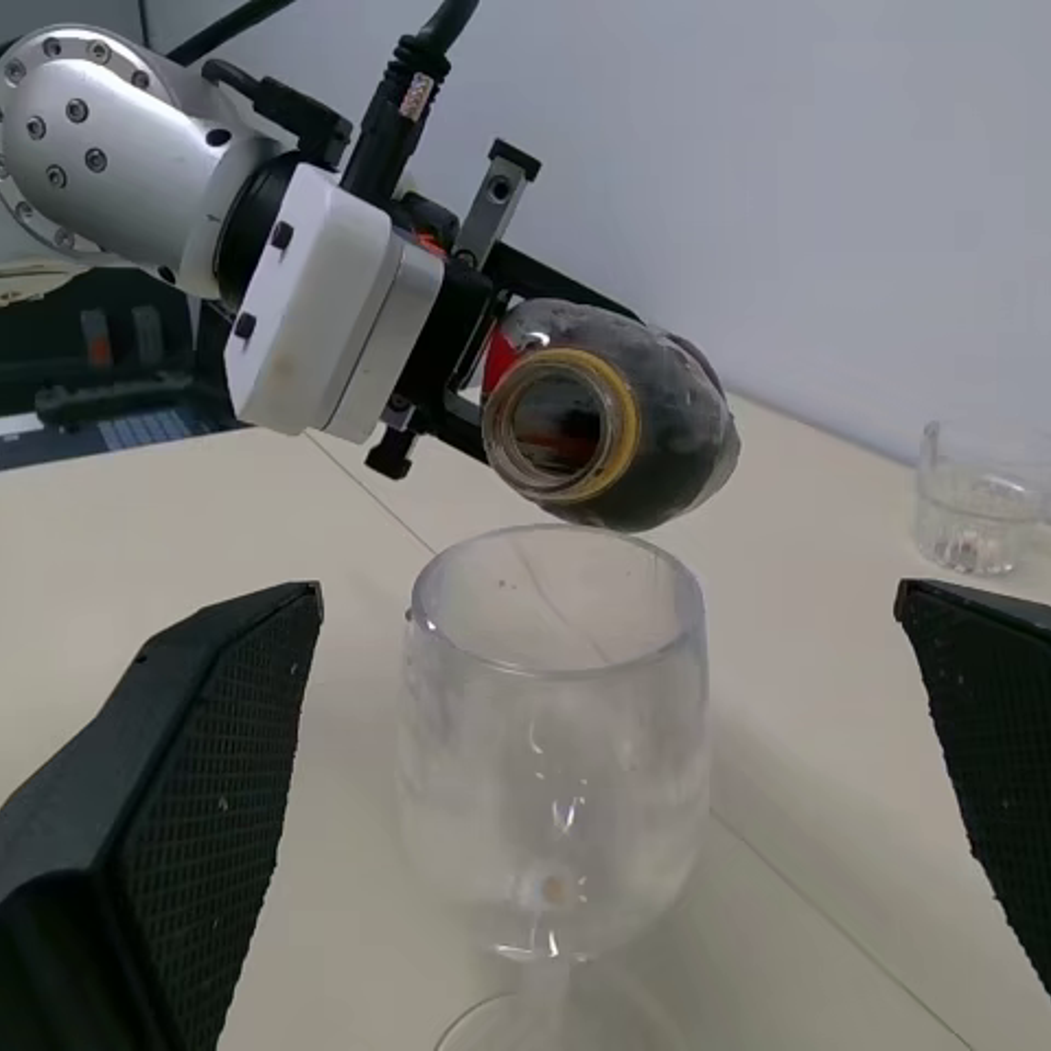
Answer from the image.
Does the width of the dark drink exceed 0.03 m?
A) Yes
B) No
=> A)
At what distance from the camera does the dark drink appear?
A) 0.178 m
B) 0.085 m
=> A)
